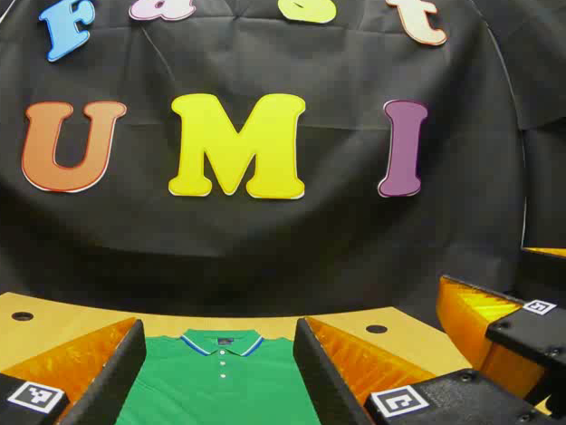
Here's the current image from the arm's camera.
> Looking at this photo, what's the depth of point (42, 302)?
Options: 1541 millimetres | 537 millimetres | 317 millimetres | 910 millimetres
537 millimetres
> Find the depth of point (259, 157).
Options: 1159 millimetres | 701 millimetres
701 millimetres
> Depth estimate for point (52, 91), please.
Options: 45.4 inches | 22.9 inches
22.9 inches
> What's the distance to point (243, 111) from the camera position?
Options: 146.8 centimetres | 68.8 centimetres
68.8 centimetres
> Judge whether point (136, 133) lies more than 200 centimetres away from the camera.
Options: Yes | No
No
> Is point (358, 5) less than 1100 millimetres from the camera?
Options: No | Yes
Yes
